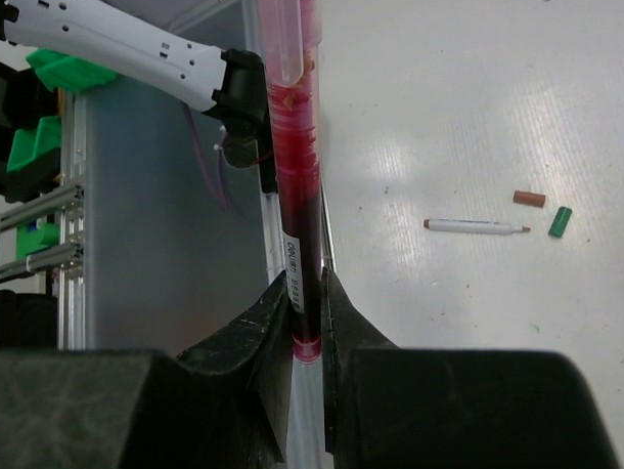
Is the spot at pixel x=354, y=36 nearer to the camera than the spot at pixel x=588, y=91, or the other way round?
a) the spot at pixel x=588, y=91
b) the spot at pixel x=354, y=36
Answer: a
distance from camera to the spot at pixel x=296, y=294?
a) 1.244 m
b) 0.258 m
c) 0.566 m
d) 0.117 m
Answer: d
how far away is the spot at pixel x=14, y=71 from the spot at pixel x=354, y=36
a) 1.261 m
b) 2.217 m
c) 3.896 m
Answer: a
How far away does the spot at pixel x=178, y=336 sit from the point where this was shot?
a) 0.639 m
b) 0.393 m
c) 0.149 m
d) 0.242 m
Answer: a
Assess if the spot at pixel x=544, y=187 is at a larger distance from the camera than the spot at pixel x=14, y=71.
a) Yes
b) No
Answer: b
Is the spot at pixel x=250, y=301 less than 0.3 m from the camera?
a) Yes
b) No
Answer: b
